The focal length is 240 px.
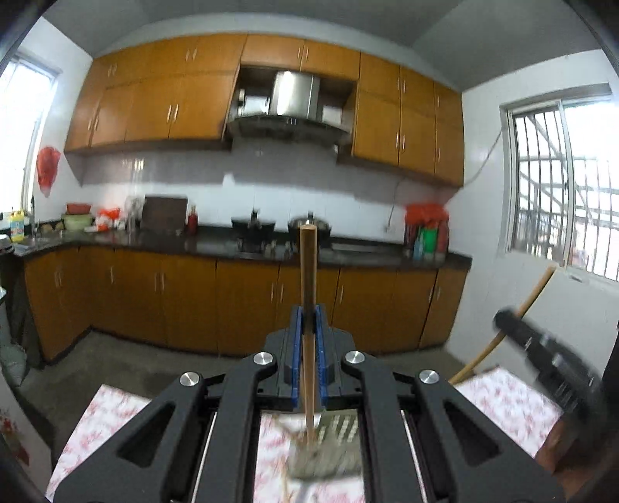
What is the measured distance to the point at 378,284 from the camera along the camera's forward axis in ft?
5.081

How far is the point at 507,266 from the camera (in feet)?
4.246

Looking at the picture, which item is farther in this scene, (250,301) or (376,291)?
(376,291)

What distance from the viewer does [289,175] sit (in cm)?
186.8

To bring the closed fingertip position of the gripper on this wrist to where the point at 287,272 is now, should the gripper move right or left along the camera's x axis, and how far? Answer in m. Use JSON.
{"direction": "left", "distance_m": 0.126}

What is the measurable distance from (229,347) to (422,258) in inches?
64.18

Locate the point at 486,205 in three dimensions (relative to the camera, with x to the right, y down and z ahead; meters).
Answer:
(1.438, -0.371, 1.520)

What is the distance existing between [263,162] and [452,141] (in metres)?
1.676

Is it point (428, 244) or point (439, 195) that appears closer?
point (428, 244)

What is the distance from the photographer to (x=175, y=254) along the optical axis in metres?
1.272

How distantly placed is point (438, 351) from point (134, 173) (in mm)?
3139

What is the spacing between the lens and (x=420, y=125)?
160.3cm

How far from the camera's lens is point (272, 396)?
66 millimetres

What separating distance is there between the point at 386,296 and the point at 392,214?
0.853 metres

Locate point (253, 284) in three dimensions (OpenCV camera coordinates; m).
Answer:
(-0.330, 0.200, 1.394)

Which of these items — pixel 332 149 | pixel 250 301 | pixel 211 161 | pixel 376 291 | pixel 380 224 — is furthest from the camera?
pixel 380 224

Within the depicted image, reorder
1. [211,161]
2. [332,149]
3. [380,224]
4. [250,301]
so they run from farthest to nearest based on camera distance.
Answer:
[380,224], [332,149], [211,161], [250,301]

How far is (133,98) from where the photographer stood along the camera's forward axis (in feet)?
3.823

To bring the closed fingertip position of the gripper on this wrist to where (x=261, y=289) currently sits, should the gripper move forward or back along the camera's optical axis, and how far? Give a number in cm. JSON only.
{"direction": "forward", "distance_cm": 127.7}

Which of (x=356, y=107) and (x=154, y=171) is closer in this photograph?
(x=356, y=107)

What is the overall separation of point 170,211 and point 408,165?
192.3 centimetres

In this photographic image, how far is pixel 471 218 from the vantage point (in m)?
1.695

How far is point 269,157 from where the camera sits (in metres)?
1.815

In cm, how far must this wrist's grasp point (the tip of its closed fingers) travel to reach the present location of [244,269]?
129.6

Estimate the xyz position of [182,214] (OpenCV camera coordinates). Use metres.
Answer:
(-1.017, -0.300, 1.718)

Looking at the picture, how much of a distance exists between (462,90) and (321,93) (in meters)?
1.495

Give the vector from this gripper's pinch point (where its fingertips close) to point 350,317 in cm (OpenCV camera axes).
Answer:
(28.3, 40.7, 142.1)
